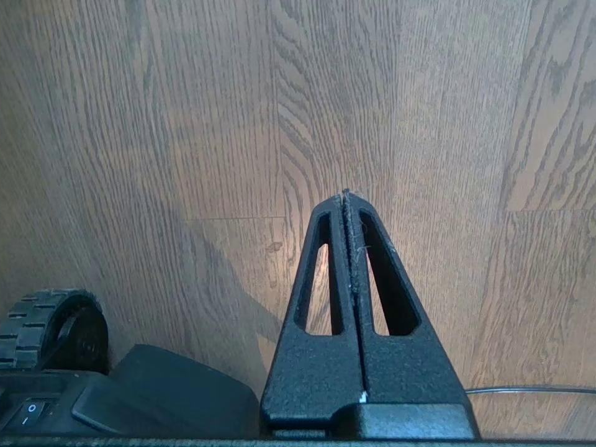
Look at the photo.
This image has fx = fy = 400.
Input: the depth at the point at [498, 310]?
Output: Around 504 millimeters
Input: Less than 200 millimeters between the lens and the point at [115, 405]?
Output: Nope
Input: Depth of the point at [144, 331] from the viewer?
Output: Around 558 millimeters
